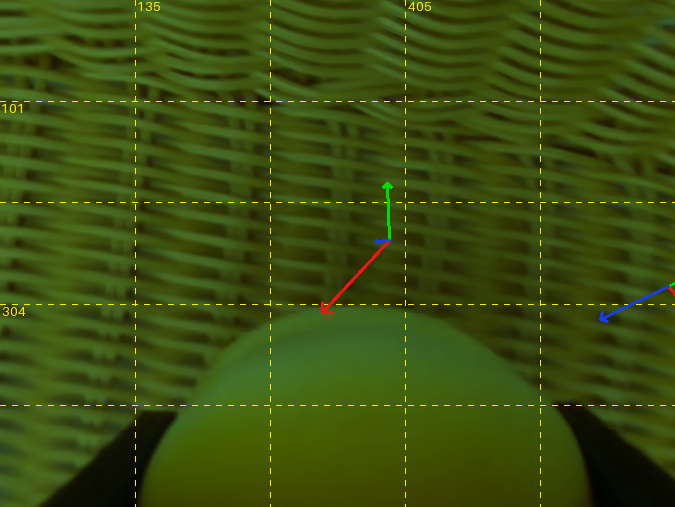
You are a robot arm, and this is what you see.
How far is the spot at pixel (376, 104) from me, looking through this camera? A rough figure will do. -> Approximately 17 cm.
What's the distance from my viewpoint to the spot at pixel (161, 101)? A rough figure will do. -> Approximately 17 cm.
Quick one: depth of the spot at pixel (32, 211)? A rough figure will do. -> Approximately 17 cm.
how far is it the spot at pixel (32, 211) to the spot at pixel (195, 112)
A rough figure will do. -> Approximately 4 cm.
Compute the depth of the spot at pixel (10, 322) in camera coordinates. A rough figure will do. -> Approximately 17 cm.
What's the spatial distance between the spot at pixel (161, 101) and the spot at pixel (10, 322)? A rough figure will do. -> Approximately 6 cm.
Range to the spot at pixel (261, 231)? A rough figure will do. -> Approximately 18 cm.
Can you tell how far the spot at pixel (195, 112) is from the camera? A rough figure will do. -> Approximately 17 cm.
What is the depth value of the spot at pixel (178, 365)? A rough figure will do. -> Approximately 18 cm.
